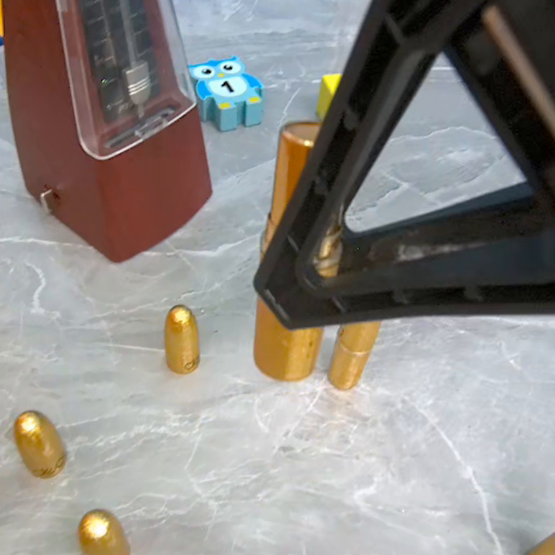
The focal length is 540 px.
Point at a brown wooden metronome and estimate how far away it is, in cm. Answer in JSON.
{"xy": [101, 104], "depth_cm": 28.9}
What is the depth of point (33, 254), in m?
0.343
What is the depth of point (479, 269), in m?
0.096
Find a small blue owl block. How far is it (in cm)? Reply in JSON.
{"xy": [230, 93], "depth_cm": 42.6}
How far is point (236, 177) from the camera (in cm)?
39.8
